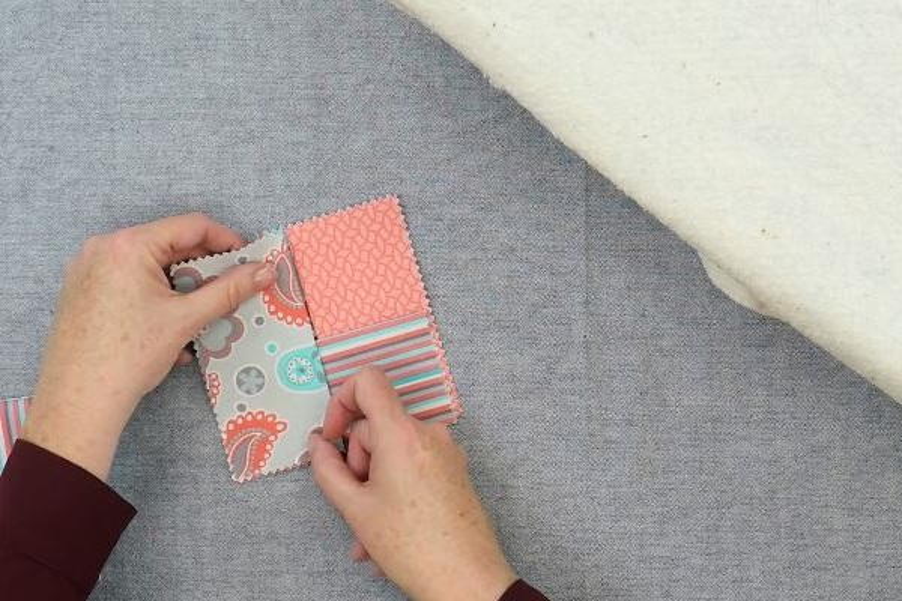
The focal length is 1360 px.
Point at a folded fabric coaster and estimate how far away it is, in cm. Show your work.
Pixel: (260, 362)
Edge pixels: (245, 248), (275, 471)
Size in the image = √((275 − 245)² + (471 − 248)²) = 225 px
True size ≈ 12.4 cm
Distance from the camera = focal length × true size / size in the image = 1360 × 12.4 / 225 = 75.0 cm
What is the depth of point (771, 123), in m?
0.60
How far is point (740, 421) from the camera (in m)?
0.75
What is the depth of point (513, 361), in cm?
75.5
